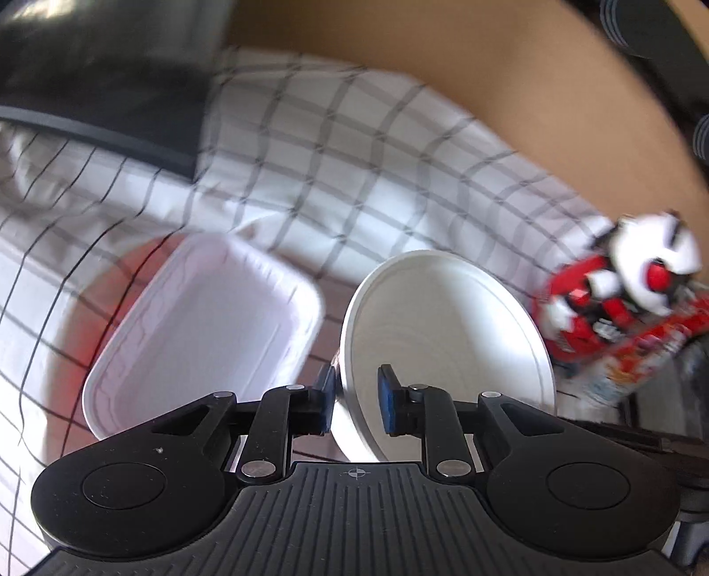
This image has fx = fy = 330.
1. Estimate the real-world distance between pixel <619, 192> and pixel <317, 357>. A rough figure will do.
~350 mm
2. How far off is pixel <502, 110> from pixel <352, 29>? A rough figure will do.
~141 mm
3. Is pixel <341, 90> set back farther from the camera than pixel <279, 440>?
yes
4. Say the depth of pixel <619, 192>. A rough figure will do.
~260 mm
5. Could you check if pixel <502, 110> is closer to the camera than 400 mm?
yes
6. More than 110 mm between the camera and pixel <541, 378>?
yes
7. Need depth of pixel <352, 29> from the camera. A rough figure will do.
~201 mm
